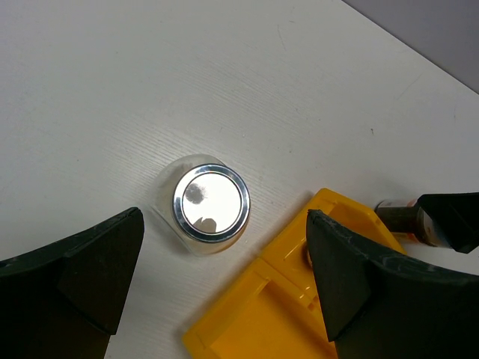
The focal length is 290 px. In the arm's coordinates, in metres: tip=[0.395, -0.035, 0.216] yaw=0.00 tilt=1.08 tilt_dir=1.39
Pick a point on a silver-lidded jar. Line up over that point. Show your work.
Silver-lidded jar: at (202, 197)
Going straight down, the gripper lands at: (189, 221)
Error right in the picture: about 0.011 m
Error up in the picture: about 0.020 m
Picture right, in the arm's axes = (cos(yaw), sin(yaw)) = (cos(0.00), sin(0.00)) = (1.000, 0.000)
Picture up, in the arm's axes = (-sin(yaw), cos(yaw)) = (0.000, 1.000)
Move = error right * picture right + error up * picture up = 0.011 * (1.000, 0.000) + 0.020 * (0.000, 1.000) = (0.011, 0.020) m
Goal = tip + move = (0.395, -0.035) + (0.011, 0.020) = (0.406, -0.015) m
Length of the move = sqrt(0.011^2 + 0.020^2) = 0.023 m
Lined up already (within 0.02 m)? 0.023 >= 0.02, so no
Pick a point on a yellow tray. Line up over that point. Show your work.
Yellow tray: at (268, 317)
Going straight down, the gripper lands at: (189, 221)
Error right in the picture: about 0.116 m
Error up in the picture: about -0.111 m
Picture right, in the arm's axes = (cos(yaw), sin(yaw)) = (cos(0.00), sin(0.00)) = (1.000, 0.000)
Picture up, in the arm's axes = (-sin(yaw), cos(yaw)) = (0.000, 1.000)
Move = error right * picture right + error up * picture up = 0.116 * (1.000, 0.000) + (-0.111) * (0.000, 1.000) = (0.116, -0.111) m
Goal = tip + move = (0.395, -0.035) + (0.116, -0.111) = (0.511, -0.146) m
Length of the move = sqrt(0.116^2 + (-0.111)^2) = 0.161 m
Lined up already (within 0.02 m)? 0.161 >= 0.02, so no
